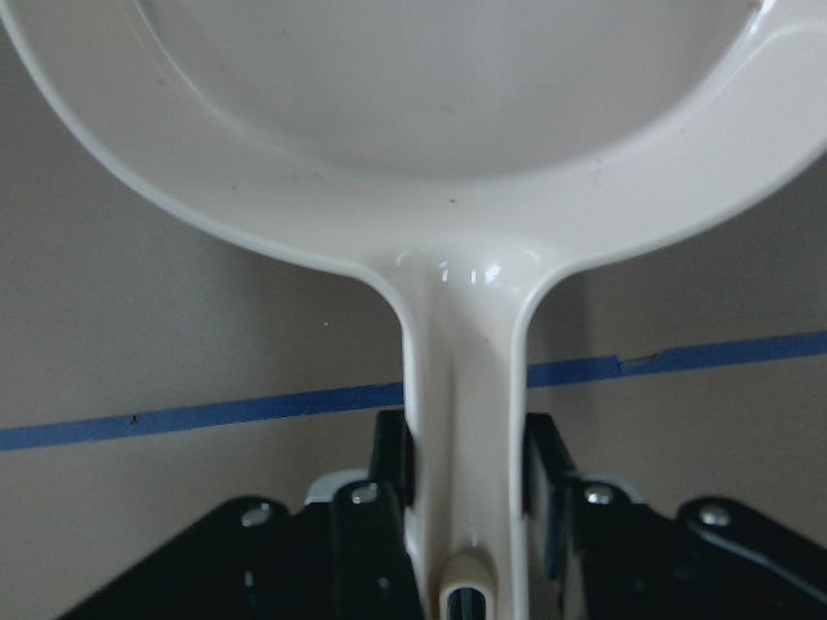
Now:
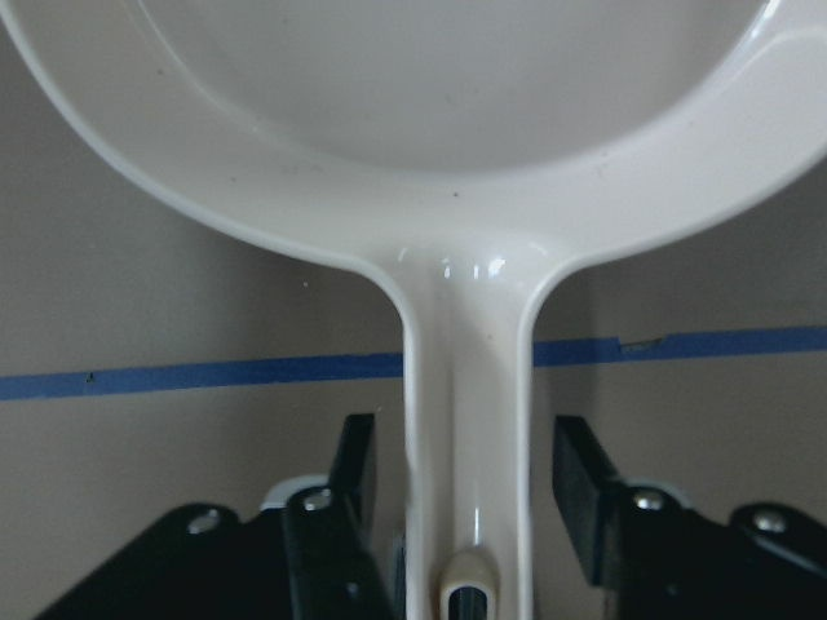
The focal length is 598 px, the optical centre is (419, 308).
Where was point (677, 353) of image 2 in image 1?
[673, 366]
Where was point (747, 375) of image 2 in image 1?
[740, 382]
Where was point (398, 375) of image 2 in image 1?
hidden
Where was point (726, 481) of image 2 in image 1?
[728, 482]
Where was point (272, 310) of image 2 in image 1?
[296, 349]
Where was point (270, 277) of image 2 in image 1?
[293, 318]
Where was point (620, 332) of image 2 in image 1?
[619, 350]
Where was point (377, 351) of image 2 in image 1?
[395, 381]
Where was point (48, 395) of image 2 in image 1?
[95, 438]
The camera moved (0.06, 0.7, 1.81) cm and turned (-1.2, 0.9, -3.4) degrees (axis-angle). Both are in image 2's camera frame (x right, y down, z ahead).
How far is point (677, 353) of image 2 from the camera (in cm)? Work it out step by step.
Same point in image 1: (673, 366)
Lens distortion: small
Without the rotation = (673, 366) rotated by (1.2, -0.9, 3.4) degrees = (658, 368)
Parallax in x = 658 - 677 = -19 px
Pixels from centre = 658 - 419 = 239 px
Depth = (focal length * move right - pixels from centre * move ahead) / parallax = (598 * 0.06 - 239 * 1.81) / (-19) = (35.88 - 432.59) / (-19) = -396.71 / (-19) = 20.9 cm
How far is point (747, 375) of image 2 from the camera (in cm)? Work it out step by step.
Same point in image 1: (740, 382)
Lens distortion: small
Without the rotation = (740, 382) rotated by (1.2, -0.9, 3.4) degrees = (723, 387)
Parallax in x = 723 - 747 = -24 px
Pixels from centre = 723 - 419 = 304 px
Depth = (focal length * move right - pixels from centre * move ahead) / parallax = (598 * 0.06 - 304 * 1.81) / (-24) = (35.88 - 550.24) / (-24) = -514.36 / (-24) = 21.4 cm
